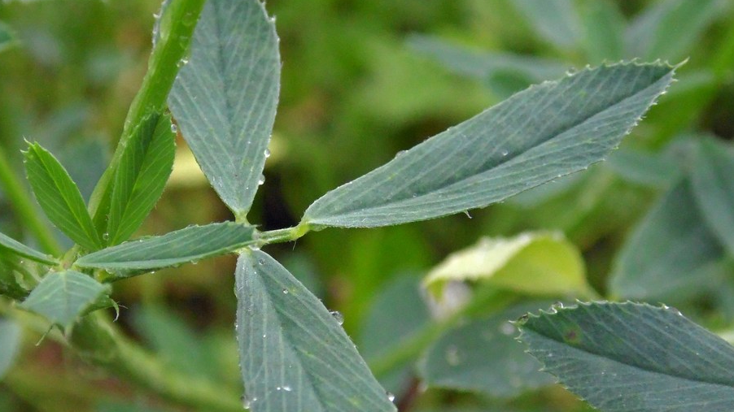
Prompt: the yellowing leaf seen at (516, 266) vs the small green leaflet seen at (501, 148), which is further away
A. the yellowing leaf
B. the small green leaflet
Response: A

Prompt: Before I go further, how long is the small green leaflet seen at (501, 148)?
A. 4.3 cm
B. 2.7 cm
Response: B

